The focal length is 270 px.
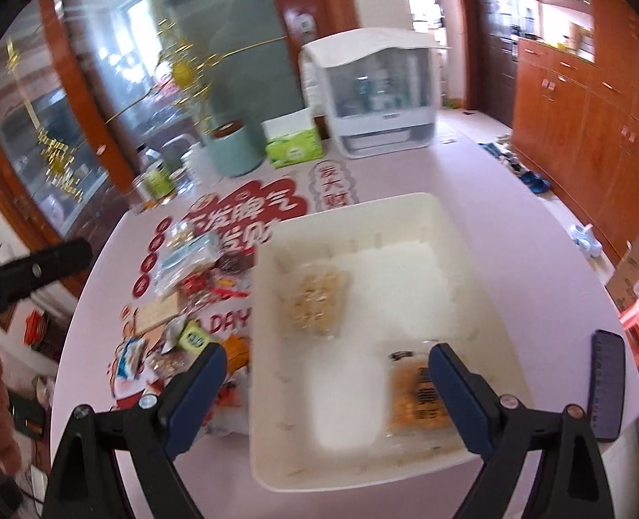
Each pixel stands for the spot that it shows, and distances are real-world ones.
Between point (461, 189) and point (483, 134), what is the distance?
228.1 centimetres

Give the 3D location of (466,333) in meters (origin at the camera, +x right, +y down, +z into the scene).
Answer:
(0.174, 0.087, 0.276)

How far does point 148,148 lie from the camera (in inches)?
23.91

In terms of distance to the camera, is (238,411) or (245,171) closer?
(238,411)

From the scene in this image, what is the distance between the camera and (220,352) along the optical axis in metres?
0.106

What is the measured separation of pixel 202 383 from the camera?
87mm

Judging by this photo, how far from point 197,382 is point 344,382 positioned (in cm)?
23.5

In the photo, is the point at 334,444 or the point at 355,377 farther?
the point at 355,377

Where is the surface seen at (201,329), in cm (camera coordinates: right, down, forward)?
(-17.9, 10.4, 36.6)

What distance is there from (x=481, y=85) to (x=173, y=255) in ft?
11.330

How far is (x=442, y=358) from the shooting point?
3.83 inches

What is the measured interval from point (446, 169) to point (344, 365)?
454 mm

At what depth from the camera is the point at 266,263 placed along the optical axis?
13.59 inches

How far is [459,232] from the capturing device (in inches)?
15.37

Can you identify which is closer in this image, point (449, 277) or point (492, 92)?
point (449, 277)

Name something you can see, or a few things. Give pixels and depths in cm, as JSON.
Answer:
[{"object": "orange pack", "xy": [414, 398], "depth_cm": 21.6}, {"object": "beige pack", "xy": [316, 302], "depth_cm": 32.9}, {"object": "tray", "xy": [393, 267], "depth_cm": 37.3}]

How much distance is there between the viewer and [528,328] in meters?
0.261

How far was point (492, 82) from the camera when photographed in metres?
1.992
